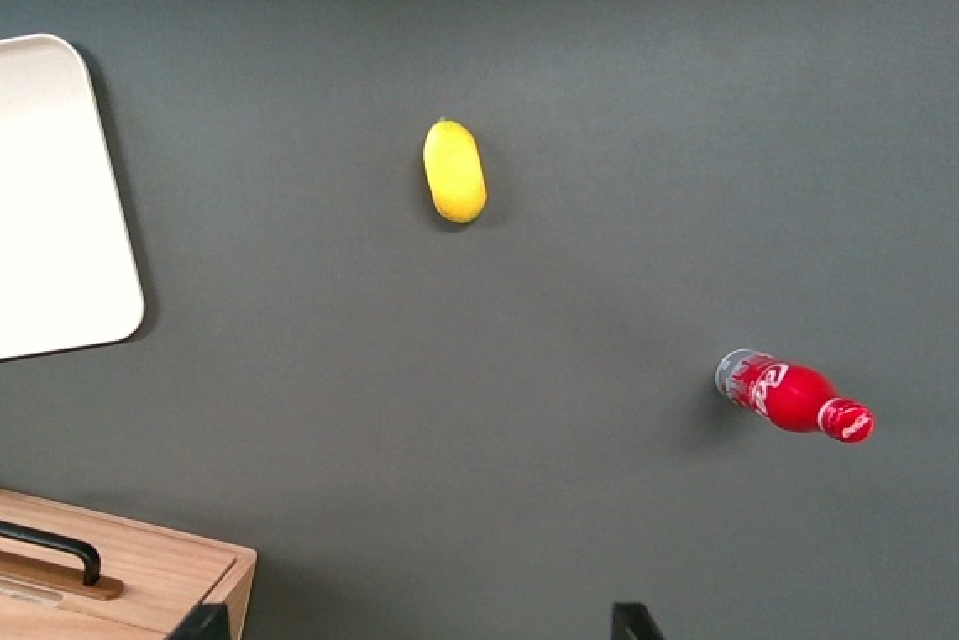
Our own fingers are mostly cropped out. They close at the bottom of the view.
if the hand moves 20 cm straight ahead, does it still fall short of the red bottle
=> yes
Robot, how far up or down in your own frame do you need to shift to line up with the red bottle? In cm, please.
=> up by 1.0
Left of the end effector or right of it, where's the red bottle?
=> right
